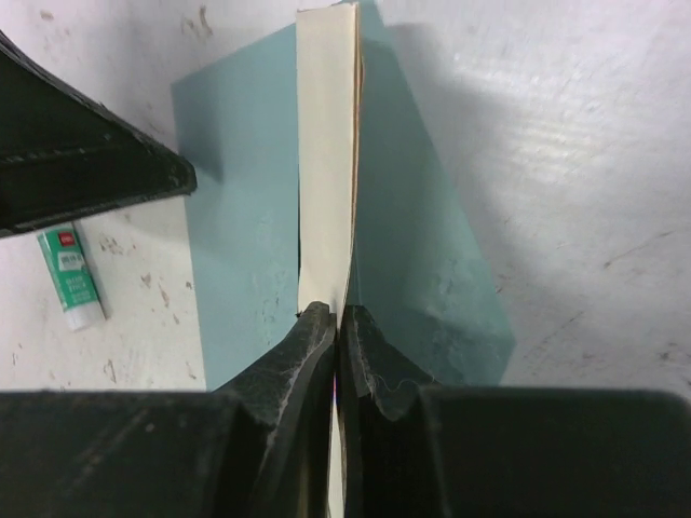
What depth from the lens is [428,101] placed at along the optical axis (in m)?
0.17

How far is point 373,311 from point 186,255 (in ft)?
0.36

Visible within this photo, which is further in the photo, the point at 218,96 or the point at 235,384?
the point at 218,96

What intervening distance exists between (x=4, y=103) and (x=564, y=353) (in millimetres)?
207

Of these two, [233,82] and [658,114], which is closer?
[658,114]

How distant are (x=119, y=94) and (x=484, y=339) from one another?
8.84 inches

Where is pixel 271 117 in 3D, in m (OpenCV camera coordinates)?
(-0.033, -0.062, 0.206)

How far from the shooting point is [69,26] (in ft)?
0.87

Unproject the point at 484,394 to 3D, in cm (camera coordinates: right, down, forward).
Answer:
(1.0, 1.0, 3.4)

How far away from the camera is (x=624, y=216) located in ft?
0.48

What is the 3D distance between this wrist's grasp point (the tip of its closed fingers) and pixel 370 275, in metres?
0.05

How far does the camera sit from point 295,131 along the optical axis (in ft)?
0.66

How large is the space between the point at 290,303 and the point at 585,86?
14.2 centimetres

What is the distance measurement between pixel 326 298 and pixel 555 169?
0.09 metres

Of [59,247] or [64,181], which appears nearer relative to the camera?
[64,181]

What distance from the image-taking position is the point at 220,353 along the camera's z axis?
0.24 m

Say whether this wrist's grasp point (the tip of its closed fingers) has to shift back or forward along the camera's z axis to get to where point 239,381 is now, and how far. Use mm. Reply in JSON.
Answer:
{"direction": "back", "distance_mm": 65}

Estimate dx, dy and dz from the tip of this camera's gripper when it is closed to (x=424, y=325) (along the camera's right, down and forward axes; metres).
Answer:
(0.034, 0.008, 0.034)

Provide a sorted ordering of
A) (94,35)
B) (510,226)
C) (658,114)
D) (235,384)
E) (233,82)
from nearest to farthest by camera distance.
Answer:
(235,384) < (658,114) < (510,226) < (233,82) < (94,35)

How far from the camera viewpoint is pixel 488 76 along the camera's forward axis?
161 millimetres

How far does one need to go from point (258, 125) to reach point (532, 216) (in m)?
0.12

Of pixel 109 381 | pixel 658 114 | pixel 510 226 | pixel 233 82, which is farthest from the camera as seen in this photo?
pixel 109 381

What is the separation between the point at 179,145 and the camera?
0.23m

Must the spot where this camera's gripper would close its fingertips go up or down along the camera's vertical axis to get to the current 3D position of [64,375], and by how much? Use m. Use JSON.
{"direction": "down", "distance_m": 0.061}

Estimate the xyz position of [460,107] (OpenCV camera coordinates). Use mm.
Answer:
(41, -54, 166)

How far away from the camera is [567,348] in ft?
0.53

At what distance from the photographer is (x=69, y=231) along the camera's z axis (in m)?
0.28
